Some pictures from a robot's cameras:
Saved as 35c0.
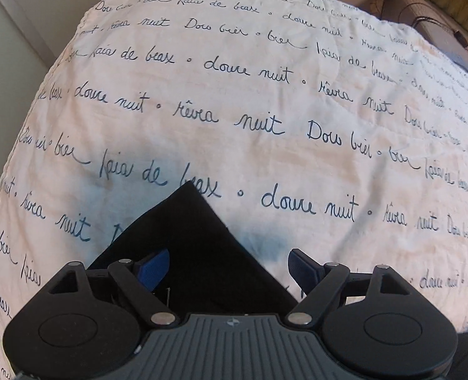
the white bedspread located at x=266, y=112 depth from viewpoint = 185 mm.
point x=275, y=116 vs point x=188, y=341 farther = Point x=275, y=116.
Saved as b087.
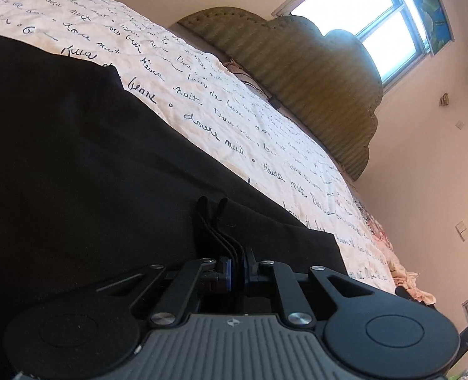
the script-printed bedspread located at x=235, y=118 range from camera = 334 mm.
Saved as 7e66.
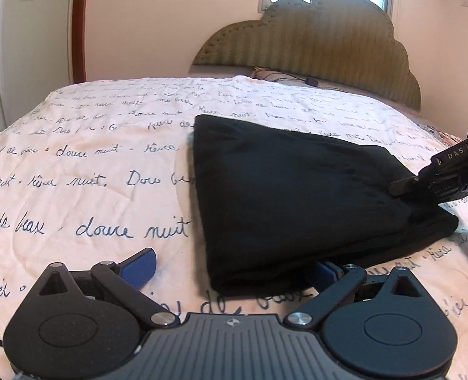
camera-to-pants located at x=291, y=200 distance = 169 mm.
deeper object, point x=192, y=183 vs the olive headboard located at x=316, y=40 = The olive headboard located at x=316, y=40.
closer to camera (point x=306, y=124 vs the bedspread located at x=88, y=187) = The bedspread located at x=88, y=187.
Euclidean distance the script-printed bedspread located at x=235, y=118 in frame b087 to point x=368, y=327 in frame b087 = 321 mm.
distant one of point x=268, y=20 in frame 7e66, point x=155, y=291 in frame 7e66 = Point x=268, y=20 in frame 7e66.
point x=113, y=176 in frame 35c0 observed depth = 163 mm.
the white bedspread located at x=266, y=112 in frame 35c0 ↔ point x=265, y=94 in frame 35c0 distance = 19 mm.
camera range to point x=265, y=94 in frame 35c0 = 190 mm.
